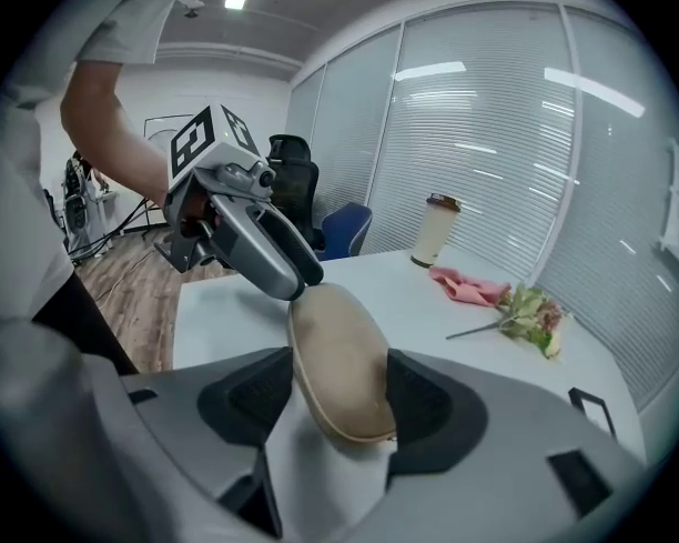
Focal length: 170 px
Distance from the point at [373, 262] to the point at [283, 338]?
Options: 16.9 cm | 10.5 cm | 27.3 cm
27.3 cm
Say the depth of the point at [373, 262].
Options: 72.6 cm | 38.6 cm
38.6 cm
Find the depth of the point at [239, 333].
Options: 16.2 cm | 75.4 cm | 34.9 cm
16.2 cm
The point at [281, 342] is how far from the camera?
Options: 33.5 cm | 16.5 cm
16.5 cm
Give an estimate of the distance between the point at [281, 342] and the point at [399, 279].
Options: 26.5 cm | 45.4 cm | 77.8 cm
26.5 cm
